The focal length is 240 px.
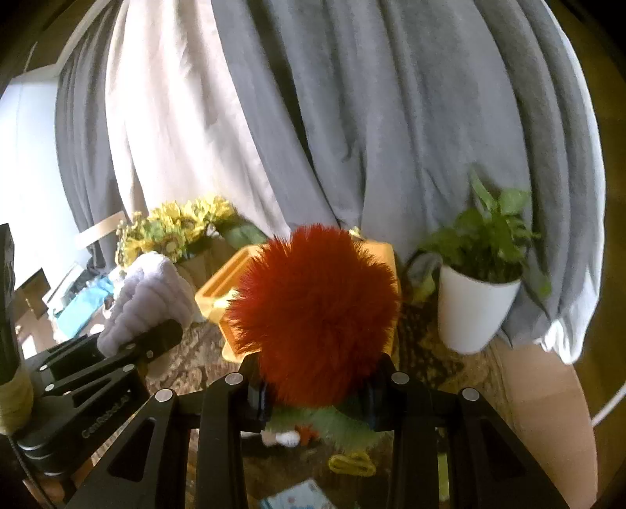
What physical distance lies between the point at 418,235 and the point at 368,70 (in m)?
0.310

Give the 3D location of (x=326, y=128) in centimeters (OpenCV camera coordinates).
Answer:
(1.8, -24.8, 37.3)

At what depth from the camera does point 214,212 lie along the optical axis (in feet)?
1.422

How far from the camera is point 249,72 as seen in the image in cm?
32.8

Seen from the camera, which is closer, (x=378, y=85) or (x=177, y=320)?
(x=177, y=320)

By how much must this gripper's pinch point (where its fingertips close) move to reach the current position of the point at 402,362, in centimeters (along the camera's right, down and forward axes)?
(14.0, 11.6, 22.7)

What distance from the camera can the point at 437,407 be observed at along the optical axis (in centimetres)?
6.4

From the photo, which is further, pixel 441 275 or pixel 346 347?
pixel 441 275

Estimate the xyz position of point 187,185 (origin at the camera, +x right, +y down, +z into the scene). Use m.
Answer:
(-0.325, -0.210, 0.520)

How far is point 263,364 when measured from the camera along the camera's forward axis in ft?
0.263

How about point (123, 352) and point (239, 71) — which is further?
point (239, 71)

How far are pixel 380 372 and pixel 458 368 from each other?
0.340m

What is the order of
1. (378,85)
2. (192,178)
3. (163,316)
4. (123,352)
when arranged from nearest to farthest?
(123,352) < (163,316) < (378,85) < (192,178)

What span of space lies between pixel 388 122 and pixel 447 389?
415 mm

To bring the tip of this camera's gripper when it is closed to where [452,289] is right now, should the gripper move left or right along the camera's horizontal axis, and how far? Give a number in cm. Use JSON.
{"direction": "right", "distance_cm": 19.7}

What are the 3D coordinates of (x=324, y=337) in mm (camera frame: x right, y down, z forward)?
(3, 22, 76)

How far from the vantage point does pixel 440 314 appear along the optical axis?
368 millimetres

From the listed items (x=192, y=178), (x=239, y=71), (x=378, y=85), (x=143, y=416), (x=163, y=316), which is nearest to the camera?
(x=143, y=416)

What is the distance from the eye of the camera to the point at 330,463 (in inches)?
8.81

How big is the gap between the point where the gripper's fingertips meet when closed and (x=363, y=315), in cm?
5.5

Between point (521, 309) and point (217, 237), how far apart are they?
2.092 ft

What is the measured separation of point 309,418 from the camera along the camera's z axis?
0.283 ft

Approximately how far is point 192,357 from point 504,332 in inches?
23.99

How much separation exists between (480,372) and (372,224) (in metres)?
0.325

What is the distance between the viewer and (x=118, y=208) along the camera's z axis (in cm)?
62.6

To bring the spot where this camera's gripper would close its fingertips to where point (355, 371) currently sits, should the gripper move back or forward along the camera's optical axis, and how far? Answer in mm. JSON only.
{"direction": "back", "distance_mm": 51}

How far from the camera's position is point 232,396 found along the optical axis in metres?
0.068
